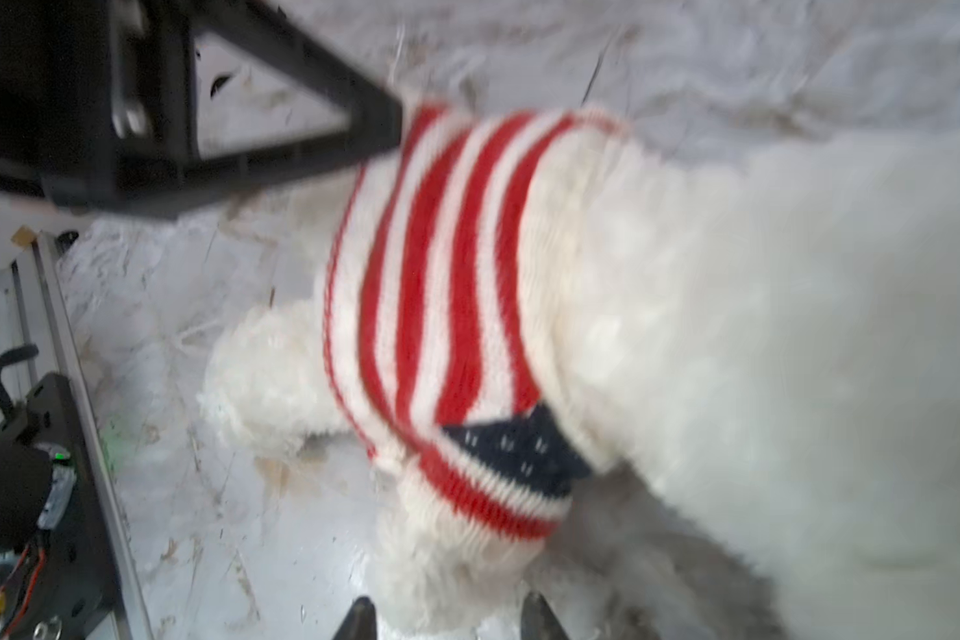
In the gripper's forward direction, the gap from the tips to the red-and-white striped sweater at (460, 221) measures 7 centimetres.
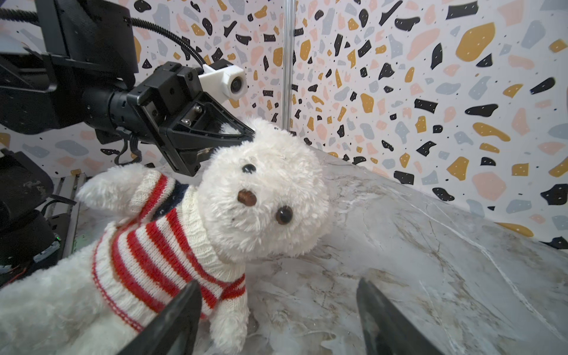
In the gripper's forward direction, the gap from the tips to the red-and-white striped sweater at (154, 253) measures 5 centimetres.
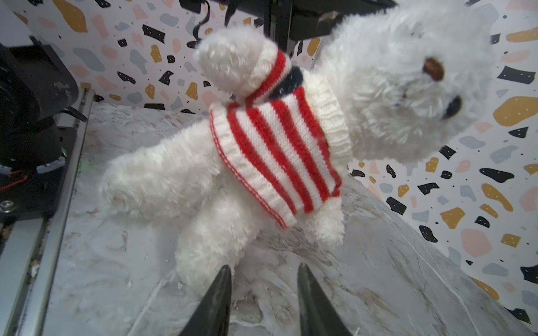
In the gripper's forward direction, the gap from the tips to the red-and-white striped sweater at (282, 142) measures 7 centimetres.
